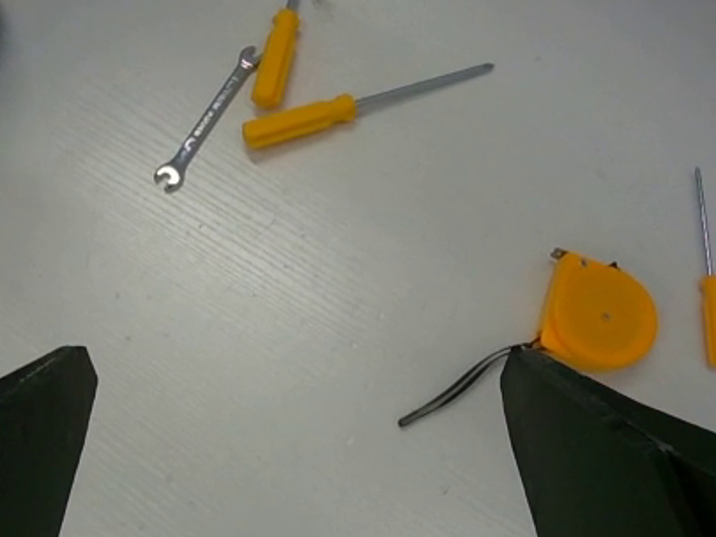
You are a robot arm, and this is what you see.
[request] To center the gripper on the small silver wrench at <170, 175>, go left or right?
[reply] left
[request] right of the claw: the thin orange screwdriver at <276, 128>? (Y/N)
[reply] N
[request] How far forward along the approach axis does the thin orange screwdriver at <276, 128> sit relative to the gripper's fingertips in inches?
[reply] 9.4
